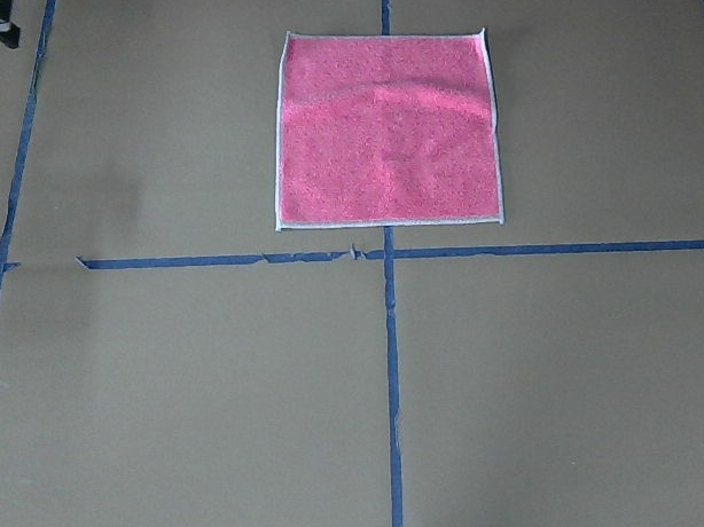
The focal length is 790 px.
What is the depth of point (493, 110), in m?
0.903
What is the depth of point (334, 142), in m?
0.898
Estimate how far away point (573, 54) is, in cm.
94.7
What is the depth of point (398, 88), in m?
0.914
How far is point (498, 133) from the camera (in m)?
0.894
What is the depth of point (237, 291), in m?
0.811
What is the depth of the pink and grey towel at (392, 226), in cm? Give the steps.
Edges: (278, 230), (505, 221)
Real span ≈ 24.3 cm
Span in pixels = √((505 − 278)² + (230 − 221)²) = 227 px
Distance = focal length × real span ÷ span in pixels = 790 × 24.3 ÷ 227 = 84.6 cm
